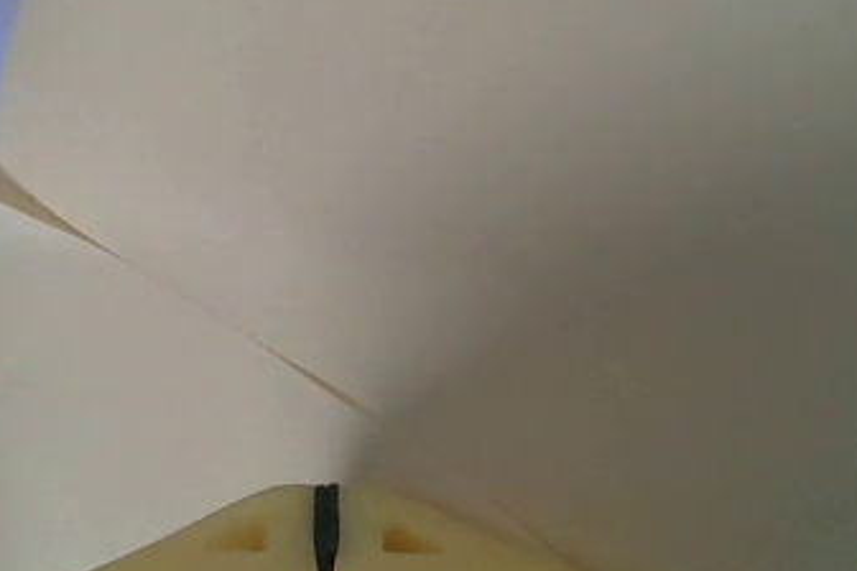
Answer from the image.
[request] Please report the left/right offset of the pale paper at column 582, row 6 from the gripper. Report lengths in cm. Use a full sentence.
[reply] Measured sideways from the fingers, the position of the pale paper at column 582, row 6 is 2 cm right.
[request] What is the projected distance from the fingertips to the pale paper at column 582, row 6 along the approach direction? Report lengths in cm. Use a full sentence.
[reply] The fingertips would draw even with the pale paper at column 582, row 6 after a forward move of 1 cm.
[request] I'd like to know the vertical offset, gripper frame, from my fingers' line to the pale paper at column 582, row 6. Report lengths in cm. Use a full sentence.
[reply] On the wrist cam picture, the pale paper at column 582, row 6 is away from where the fingers aim, vertically, by 5 cm up.
